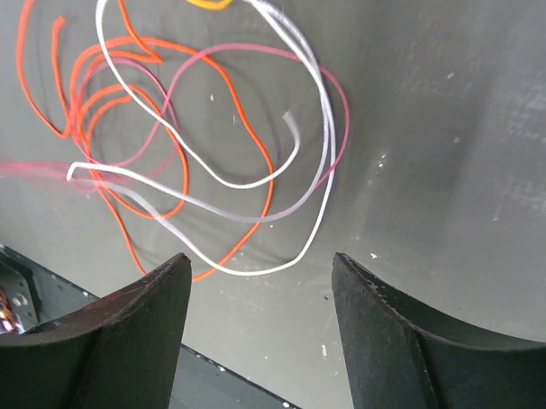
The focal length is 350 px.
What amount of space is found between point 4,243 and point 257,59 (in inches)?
14.07

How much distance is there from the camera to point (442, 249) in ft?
0.499

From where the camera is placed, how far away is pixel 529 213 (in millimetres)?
132

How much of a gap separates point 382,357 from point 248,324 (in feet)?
0.511

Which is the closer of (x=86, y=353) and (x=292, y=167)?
(x=86, y=353)

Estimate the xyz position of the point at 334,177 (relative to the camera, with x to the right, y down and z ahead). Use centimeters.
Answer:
(2.8, -1.3, 16.4)

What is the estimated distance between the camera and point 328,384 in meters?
0.214

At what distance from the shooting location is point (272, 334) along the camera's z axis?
0.221 metres

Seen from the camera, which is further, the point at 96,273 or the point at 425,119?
the point at 96,273

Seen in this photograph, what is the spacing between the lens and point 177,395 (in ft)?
0.978

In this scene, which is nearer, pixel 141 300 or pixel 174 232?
pixel 141 300

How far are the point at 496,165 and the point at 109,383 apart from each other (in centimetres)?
14.1

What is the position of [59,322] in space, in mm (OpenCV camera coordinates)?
(-48, 26, 77)

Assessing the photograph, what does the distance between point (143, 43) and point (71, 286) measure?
243 mm

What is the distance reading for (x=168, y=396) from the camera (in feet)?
0.369

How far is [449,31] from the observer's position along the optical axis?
0.407 feet

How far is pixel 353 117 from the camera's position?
15.0 cm

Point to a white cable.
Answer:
(252,274)
